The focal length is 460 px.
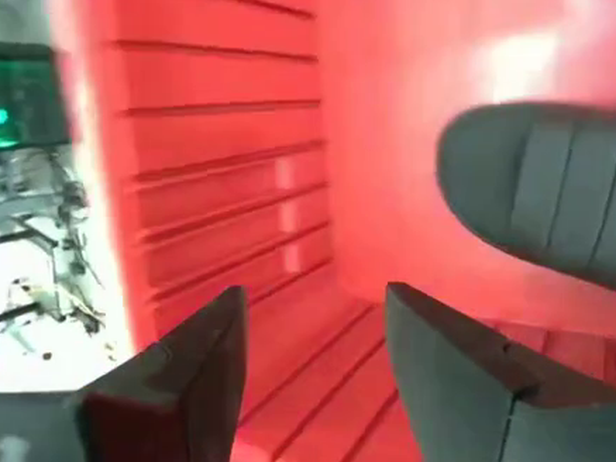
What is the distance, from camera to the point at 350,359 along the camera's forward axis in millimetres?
294

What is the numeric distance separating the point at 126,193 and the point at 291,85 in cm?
15.5

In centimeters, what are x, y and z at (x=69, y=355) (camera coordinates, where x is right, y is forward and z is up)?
(-162.8, 300.8, -85.2)

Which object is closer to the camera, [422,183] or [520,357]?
[520,357]

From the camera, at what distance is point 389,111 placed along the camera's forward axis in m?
0.34

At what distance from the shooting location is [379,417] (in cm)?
24.0

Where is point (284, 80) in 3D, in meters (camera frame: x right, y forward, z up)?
(-0.017, 0.313, 0.103)

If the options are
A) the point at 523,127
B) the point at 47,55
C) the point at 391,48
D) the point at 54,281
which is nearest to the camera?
the point at 523,127

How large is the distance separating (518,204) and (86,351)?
10.319 feet

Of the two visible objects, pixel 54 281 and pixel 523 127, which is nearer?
pixel 523 127

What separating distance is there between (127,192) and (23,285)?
3419 millimetres

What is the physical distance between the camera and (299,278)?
347mm

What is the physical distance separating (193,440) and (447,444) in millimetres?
43

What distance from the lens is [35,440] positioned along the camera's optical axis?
0.03 m

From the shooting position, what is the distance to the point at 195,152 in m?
0.25

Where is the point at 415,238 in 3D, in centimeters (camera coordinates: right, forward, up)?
(7.9, 34.8, -0.6)

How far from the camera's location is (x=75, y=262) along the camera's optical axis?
2.68 meters

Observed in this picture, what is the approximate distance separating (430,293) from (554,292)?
0.268 ft

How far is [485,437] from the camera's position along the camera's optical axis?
6.7 centimetres

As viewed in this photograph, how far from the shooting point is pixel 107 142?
0.676ft

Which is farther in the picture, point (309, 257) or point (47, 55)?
point (47, 55)

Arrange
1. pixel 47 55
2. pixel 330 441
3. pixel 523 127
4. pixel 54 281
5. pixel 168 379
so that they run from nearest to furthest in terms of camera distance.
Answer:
pixel 168 379 → pixel 330 441 → pixel 523 127 → pixel 47 55 → pixel 54 281

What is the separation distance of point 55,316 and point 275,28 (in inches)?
128.19
